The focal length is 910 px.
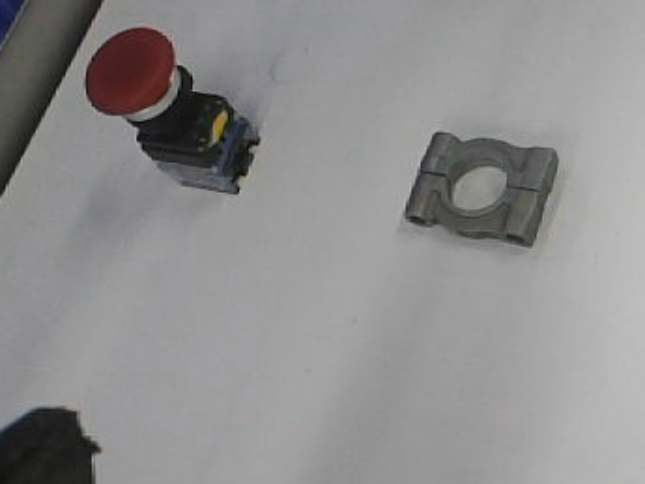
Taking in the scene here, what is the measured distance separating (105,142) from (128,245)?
6.2cm

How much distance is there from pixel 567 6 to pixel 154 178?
7.89 inches

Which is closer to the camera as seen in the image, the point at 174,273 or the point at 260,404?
the point at 260,404

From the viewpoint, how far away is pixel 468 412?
0.327 metres

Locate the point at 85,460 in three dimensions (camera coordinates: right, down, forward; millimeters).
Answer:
(-26, 24, 104)

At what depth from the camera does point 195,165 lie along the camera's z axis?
0.391 metres

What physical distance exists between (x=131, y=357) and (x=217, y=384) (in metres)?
0.045

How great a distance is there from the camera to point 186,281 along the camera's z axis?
40.1cm

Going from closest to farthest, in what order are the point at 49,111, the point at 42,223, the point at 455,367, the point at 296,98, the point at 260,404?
the point at 455,367
the point at 260,404
the point at 296,98
the point at 42,223
the point at 49,111

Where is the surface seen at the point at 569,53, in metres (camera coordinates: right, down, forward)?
(0.101, -0.078, 0.373)

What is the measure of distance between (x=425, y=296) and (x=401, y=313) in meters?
0.011

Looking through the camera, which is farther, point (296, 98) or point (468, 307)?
point (296, 98)

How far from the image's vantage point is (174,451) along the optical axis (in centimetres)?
36.8

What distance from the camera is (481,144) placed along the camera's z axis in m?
0.359

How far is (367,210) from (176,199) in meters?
0.095

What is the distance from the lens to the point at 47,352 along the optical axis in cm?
41.4

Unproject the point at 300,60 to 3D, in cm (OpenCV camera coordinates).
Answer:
(-1.0, -8.4, 42.8)

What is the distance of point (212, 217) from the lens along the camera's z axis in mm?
410

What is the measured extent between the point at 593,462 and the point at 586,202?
3.85 inches

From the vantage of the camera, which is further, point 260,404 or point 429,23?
point 429,23

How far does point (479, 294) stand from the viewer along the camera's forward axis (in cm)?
34.4

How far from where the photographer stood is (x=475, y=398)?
328 mm

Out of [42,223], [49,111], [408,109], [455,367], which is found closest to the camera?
[455,367]
